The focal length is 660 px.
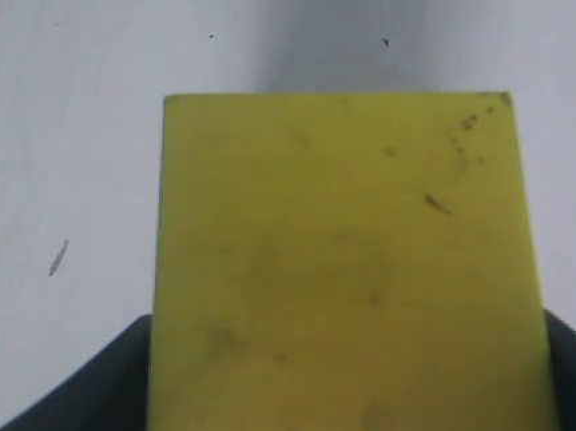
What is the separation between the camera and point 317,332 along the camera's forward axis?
97 mm

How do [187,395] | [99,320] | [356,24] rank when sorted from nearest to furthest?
[187,395], [99,320], [356,24]

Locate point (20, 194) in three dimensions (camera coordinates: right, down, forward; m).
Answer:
(-0.098, -0.008, 0.253)

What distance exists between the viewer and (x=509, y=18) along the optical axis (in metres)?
0.267

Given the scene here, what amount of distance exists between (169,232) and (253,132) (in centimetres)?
2.0

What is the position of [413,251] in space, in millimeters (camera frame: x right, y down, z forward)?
(19, 6, 100)

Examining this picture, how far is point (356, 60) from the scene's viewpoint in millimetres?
263

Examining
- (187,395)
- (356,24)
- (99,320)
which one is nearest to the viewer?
(187,395)

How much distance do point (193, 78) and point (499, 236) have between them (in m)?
0.185

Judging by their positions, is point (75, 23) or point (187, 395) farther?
point (75, 23)

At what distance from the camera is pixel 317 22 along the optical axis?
0.266 metres

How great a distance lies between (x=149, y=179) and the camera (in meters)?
0.253

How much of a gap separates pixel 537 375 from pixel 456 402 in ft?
0.043

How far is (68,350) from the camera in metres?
0.241

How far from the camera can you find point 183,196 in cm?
10.4

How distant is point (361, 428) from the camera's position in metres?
0.088

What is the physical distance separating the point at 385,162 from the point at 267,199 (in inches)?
0.77

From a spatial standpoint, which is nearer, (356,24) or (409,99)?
(409,99)

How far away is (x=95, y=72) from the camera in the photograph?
0.263m

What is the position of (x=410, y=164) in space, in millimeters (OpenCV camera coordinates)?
(20, -8, 104)

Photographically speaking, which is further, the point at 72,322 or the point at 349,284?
the point at 72,322

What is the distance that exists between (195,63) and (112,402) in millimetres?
191

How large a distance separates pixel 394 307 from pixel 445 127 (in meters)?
0.031
